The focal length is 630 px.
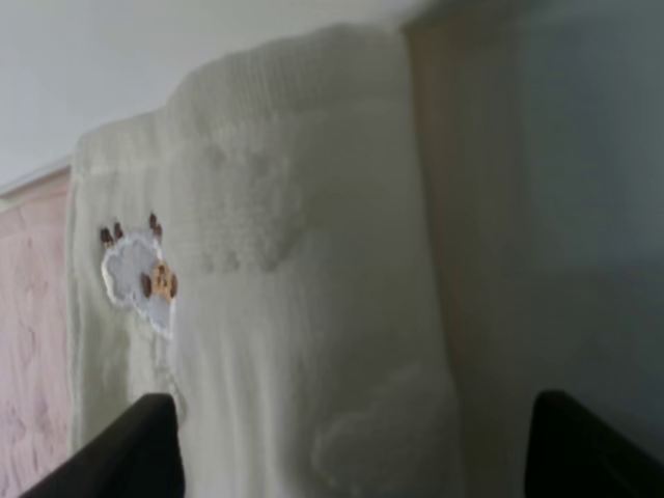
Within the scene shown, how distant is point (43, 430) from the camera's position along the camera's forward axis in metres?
0.35

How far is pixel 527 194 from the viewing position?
0.13m

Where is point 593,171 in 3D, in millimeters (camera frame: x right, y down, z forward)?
(48, -15, 119)

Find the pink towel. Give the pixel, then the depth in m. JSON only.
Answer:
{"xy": [26, 343], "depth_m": 0.347}

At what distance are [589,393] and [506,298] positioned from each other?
0.99 inches

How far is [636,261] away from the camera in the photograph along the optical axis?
0.12 metres

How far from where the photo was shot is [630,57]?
113 mm

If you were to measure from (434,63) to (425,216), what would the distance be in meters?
0.04

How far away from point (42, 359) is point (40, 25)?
0.544 ft

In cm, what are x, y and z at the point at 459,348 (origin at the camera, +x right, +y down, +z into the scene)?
(3.0, 2.3, 15.1)

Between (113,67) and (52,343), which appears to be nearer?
(113,67)

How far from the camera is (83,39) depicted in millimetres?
260

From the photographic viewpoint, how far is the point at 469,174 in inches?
5.48

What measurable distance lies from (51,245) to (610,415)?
259 mm

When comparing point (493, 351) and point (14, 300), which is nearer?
point (493, 351)

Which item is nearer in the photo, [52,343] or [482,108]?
[482,108]

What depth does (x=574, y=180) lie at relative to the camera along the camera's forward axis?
12.1 centimetres

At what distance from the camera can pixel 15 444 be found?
0.39 m
